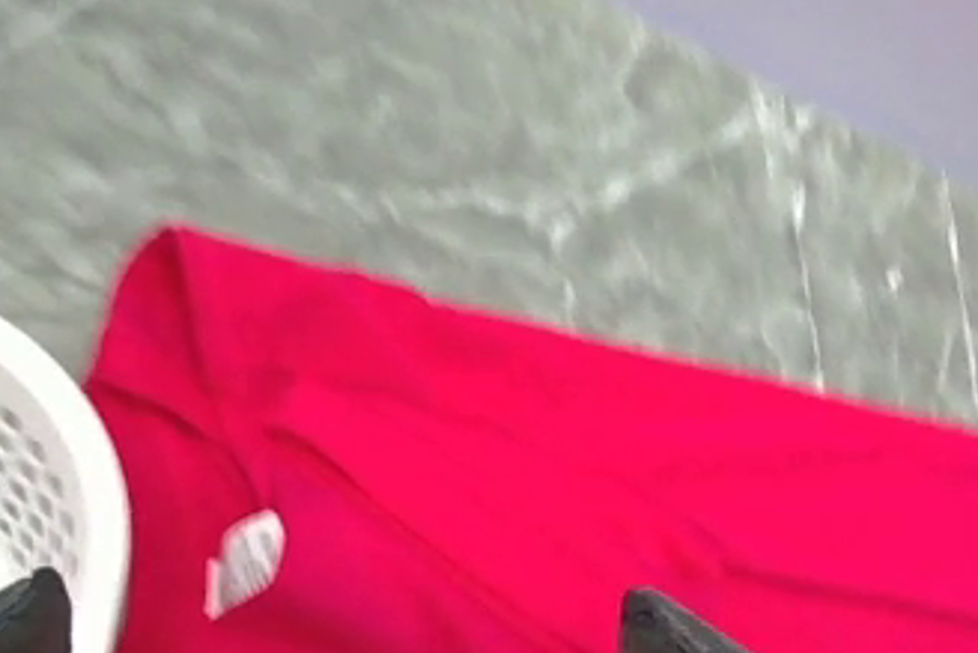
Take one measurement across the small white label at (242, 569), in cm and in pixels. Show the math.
Actual size ≈ 4.1 cm
Edge pixels: (215, 620), (274, 513)
Size in the image = √((274 − 215)² + (620 − 513)²) = 122 px
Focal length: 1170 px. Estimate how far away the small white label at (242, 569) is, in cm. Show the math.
Depth = focal length × actual size / size in the image = 1170 × 4.1 / 122 = 39.3 cm
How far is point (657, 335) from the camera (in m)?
0.517
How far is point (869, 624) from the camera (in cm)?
49.2
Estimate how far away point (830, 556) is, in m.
0.497
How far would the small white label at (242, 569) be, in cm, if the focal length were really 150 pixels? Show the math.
Depth = focal length × actual size / size in the image = 150 × 4.1 / 122 = 5.0 cm
